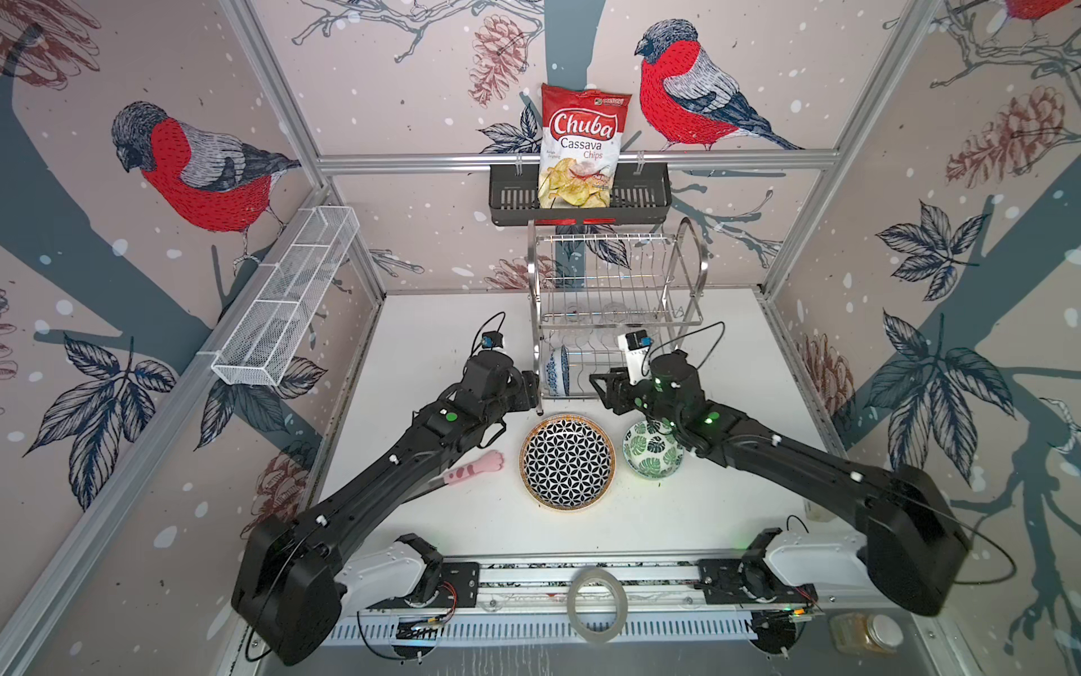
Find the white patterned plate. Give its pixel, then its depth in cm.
(568, 462), 87.7 cm
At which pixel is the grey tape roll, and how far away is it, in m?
(612, 632), 0.663 m
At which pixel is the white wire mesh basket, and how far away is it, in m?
(258, 353), 0.706 m
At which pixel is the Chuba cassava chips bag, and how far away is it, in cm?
(581, 130), 84.3 cm
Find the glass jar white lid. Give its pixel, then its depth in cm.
(853, 634), 64.7 cm
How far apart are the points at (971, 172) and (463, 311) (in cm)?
113.4
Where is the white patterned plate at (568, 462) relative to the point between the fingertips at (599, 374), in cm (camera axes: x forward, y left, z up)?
5.8, 6.1, -19.5
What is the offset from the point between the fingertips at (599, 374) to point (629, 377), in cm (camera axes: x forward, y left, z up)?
-10.1, -4.0, 0.7
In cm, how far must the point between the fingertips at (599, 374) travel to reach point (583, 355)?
20.3
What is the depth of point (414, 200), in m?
1.052
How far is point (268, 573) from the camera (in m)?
0.431
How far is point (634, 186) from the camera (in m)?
0.962
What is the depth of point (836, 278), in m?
0.978
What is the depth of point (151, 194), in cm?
59.7
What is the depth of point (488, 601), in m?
0.732
